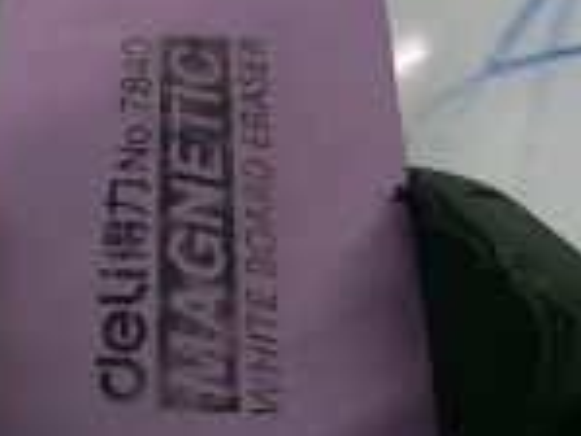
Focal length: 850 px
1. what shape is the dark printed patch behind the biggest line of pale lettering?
a long, narrow rectangle
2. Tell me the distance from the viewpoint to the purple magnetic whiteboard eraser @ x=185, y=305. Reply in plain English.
The depth is 8.3 centimeters.
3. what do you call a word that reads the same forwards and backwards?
a palindrome
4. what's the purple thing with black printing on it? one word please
eraser
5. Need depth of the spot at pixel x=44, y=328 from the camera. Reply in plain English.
The spot at pixel x=44, y=328 sits about 8.0 centimeters away.
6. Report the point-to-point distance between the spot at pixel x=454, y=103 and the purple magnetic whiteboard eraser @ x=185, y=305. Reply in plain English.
My estimate is 7.6 centimeters.
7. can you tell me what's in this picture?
a close-up of a purple deli magnetic whiteboard eraser, with a dark green piece beside it and a white surface with blue marks behind.
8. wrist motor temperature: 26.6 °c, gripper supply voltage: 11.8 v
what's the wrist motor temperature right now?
the wrist motor is at 26.6 °c.
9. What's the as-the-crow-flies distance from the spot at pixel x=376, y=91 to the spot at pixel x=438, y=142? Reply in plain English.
The distance is about 4.6 centimeters.
